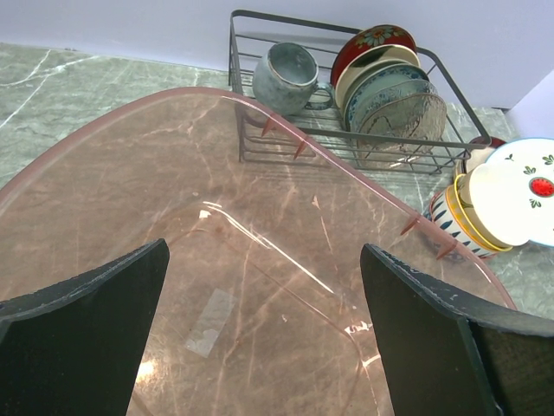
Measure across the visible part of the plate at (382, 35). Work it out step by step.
Real size ≈ 13.2 cm
Opposite edges: (333, 66), (408, 32)
Apparent size = √((408 - 333)² + (66 - 32)²) = 82 px
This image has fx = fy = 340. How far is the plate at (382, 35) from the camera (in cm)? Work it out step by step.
Distance = focal length × real size / apparent size = 340 × 13.2 / 82 = 54.7 cm
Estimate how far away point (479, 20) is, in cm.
62.7
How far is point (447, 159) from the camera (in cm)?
66.3
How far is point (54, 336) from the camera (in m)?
0.076
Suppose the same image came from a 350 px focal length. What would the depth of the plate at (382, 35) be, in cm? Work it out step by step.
Distance = focal length × real size / apparent size = 350 × 13.2 / 82 = 56.3 cm
